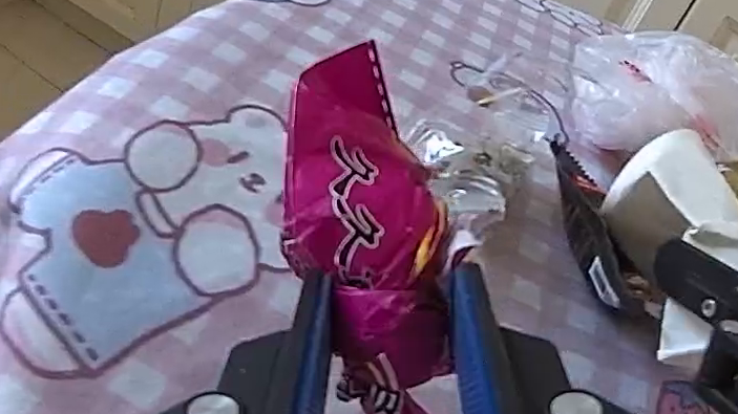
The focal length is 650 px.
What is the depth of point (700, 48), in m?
0.346
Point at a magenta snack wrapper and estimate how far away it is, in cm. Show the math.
Position in the image: (361, 217)
Opposite edges: (303, 73), (422, 382)
Size in pixels = sqrt((422 - 303)**2 + (382 - 73)**2) = 331 px
Actual size ~ 6.9 cm
Distance from the camera = focal length * actual size / size in pixels = 650 * 6.9 / 331 = 13.5 cm
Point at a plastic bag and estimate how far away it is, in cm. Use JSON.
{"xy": [647, 84], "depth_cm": 31.0}
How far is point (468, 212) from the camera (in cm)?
21.8
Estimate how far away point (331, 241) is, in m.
0.122
